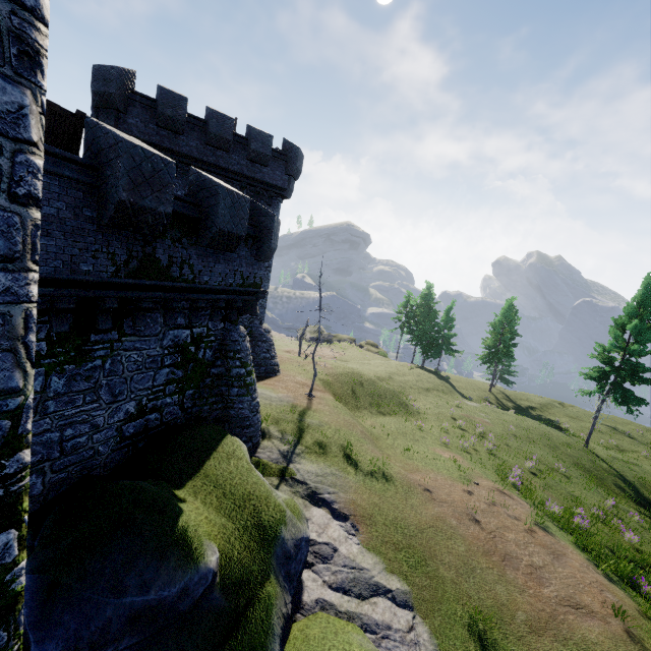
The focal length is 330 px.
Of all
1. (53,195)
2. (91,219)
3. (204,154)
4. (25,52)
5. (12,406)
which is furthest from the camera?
(204,154)

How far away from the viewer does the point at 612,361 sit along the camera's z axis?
27.6m

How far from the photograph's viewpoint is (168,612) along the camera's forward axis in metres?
6.88

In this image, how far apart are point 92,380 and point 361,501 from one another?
9.77 metres

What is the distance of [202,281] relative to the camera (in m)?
10.6

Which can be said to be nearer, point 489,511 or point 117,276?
point 117,276

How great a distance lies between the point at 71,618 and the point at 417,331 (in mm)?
46034

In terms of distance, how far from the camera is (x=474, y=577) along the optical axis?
10.2m

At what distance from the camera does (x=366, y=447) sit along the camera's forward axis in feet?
53.2

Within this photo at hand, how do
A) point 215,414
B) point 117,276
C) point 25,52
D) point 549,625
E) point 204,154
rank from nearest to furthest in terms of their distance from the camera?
point 25,52, point 117,276, point 549,625, point 215,414, point 204,154

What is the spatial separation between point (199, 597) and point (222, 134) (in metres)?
20.7

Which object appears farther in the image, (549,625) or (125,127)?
(125,127)

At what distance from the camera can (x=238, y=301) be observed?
12648 millimetres

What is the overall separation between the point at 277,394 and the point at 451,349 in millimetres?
33380

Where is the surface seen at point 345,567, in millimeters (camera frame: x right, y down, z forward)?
(596, 7260, 9781)

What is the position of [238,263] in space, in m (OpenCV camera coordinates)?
(-3.21, -2.27, 12.03)

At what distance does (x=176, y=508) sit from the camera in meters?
8.16

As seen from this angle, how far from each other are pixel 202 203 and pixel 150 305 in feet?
11.3

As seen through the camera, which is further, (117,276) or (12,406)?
(117,276)

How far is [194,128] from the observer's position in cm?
1823

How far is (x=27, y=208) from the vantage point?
8.54 feet

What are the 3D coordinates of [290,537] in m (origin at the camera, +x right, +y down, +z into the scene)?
(-0.98, 5.91, 9.08)

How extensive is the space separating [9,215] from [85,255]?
5.73m
